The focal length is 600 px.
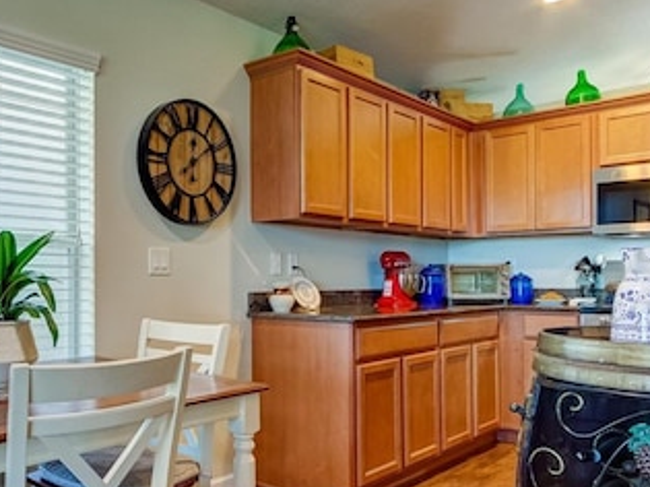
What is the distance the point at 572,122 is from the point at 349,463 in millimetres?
2712

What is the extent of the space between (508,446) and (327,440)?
1634mm

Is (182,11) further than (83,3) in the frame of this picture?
Yes

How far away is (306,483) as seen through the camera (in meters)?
2.84

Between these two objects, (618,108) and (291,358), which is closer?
(291,358)

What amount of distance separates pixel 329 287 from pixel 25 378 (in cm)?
269

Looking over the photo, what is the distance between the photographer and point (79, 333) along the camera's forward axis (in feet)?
7.39

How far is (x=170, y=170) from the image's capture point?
2603 mm

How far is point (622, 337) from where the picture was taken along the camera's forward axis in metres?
1.42

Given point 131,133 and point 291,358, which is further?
point 291,358

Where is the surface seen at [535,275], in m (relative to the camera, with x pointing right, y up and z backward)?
(1.42, -0.23, -4.59)

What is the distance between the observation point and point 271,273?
10.5ft

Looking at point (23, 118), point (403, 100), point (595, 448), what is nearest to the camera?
point (595, 448)

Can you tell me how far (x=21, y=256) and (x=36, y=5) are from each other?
1.19 m

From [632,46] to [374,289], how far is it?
2061 mm

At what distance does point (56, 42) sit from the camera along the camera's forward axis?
7.12ft

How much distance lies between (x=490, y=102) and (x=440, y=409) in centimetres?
252

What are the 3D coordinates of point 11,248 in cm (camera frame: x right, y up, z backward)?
(-85, -1, -149)

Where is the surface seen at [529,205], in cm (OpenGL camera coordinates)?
(130, 25, -436)

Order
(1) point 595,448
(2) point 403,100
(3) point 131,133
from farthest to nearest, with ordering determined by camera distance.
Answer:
1. (2) point 403,100
2. (3) point 131,133
3. (1) point 595,448

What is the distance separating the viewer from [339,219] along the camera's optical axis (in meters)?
3.23

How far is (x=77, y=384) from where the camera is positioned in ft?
3.43

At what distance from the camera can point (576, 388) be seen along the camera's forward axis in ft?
4.28
